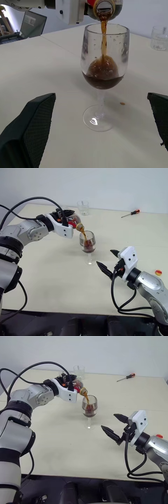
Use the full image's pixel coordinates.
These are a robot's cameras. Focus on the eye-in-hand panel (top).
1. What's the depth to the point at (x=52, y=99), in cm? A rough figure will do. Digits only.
10
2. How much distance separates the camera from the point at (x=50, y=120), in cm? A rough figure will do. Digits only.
9
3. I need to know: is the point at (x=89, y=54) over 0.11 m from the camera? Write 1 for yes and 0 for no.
1
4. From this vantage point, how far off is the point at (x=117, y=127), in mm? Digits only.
278
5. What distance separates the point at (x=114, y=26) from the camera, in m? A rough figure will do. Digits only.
0.20
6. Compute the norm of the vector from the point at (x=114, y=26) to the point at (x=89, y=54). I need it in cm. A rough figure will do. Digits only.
6
